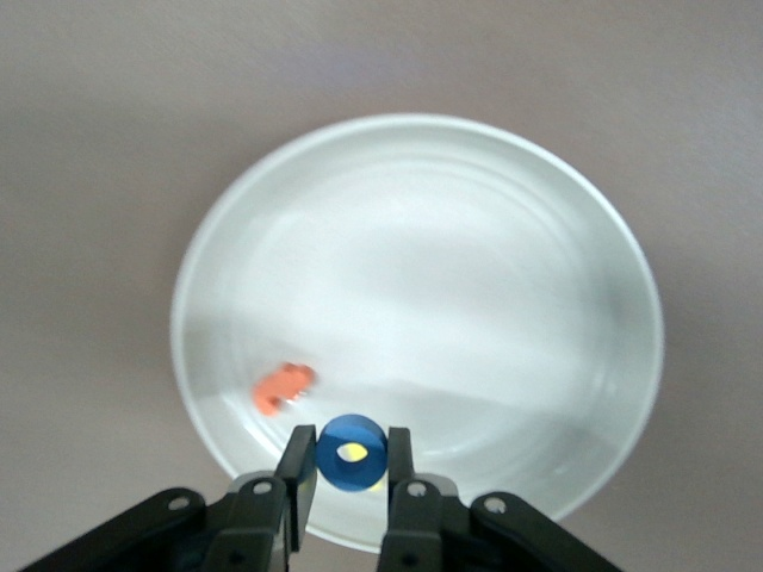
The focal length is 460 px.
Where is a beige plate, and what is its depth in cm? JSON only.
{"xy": [477, 215], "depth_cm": 18.8}
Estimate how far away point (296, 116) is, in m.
0.187
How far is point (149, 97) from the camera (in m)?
0.189
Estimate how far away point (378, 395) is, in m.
0.219
